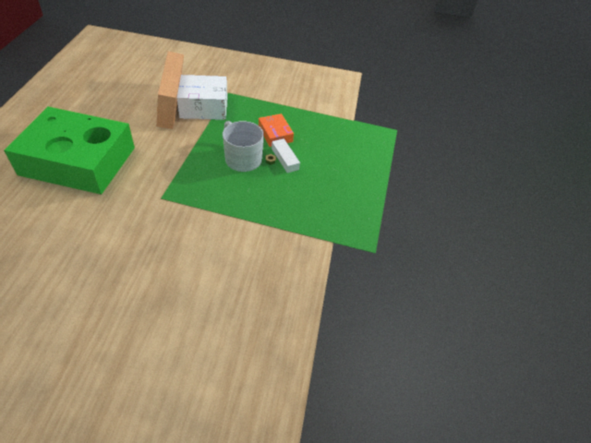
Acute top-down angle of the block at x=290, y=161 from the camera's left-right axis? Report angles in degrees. 65°
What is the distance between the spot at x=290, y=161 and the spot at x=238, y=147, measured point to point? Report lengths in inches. 4.3 inches
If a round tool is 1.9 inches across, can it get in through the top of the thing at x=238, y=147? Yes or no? yes
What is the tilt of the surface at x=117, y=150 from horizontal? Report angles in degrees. 90°
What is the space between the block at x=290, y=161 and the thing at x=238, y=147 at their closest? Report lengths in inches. 1.2 inches
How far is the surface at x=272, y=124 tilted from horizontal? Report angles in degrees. 0°
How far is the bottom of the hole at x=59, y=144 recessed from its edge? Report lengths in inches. 0.4 inches
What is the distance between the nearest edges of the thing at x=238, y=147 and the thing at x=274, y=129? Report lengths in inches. 1.1 inches
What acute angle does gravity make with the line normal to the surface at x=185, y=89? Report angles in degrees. 0°
